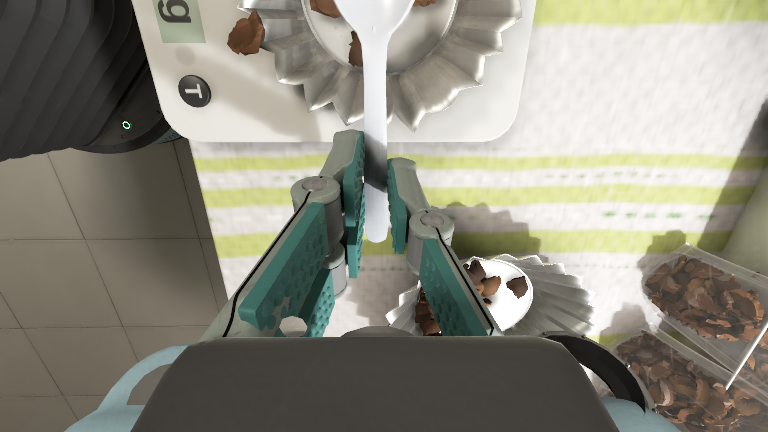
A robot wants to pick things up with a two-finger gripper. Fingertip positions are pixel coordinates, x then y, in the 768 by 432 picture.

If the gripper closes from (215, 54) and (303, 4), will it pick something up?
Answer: Yes

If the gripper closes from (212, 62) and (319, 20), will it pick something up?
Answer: Yes

